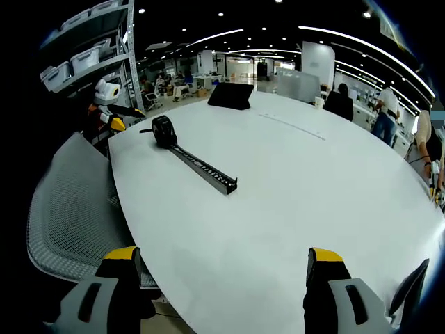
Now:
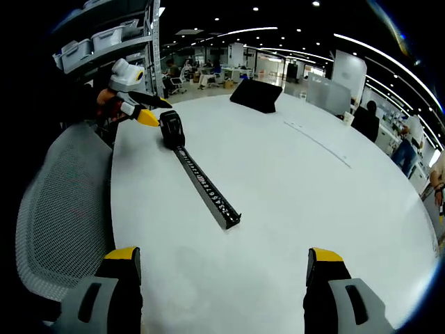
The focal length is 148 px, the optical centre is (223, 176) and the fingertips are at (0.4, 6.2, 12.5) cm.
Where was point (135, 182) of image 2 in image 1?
[137, 180]
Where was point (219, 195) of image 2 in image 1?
[216, 171]
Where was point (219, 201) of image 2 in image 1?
[217, 175]
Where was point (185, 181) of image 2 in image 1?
[184, 171]
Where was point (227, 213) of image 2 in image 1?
[225, 181]
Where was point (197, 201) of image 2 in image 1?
[198, 182]
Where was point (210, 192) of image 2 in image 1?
[208, 170]
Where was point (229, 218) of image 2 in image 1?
[228, 184]
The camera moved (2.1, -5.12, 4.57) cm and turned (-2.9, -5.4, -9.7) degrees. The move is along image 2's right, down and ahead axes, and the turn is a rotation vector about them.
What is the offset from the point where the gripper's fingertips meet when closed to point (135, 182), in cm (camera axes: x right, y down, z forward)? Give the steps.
Match in image 1: (137, 180)
Lens distortion: too large to triangulate
Depth by eye ~ 25.0 cm
Right of the camera ~ -17.2 cm
Down from the camera ~ 1.2 cm
Offset = (right, down, depth) - fingertips = (-17.2, 1.2, 25.0) - (0.4, 6.2, 12.5) = (-17.6, -5.0, 12.5) cm
Between the fingers? no
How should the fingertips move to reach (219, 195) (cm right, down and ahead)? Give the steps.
Match in image 1: (216, 171)
Lens distortion: small
Corrected for the turn = (216, 171) rotated by (2.9, 5.4, 9.7) degrees = (231, 164)
Shift in y = 164 - 195 = -31 px
Pixels from centre = 164 - 176 = -12 px
Depth = (focal length * move down - pixels from centre * move ahead) / shift = (148 * (-5.12) - (-12) * 4.57) / (-31) = (-757.76 - (-54.84)) / (-31) = -702.92 / (-31) = 22.7 cm
Right of the camera = (x - centre x) * depth / focal length = (219 - 223) * 22.7 / 148 = -0.6 cm
Down from the camera = (y - centre y) * depth / focal length = (195 - 176) * 22.7 / 148 = 2.9 cm
Offset = (right, down, depth) - fingertips = (-0.6, 2.9, 22.7) - (0.4, 6.2, 12.5) = (-1.0, -3.3, 10.2) cm
Between the fingers? no
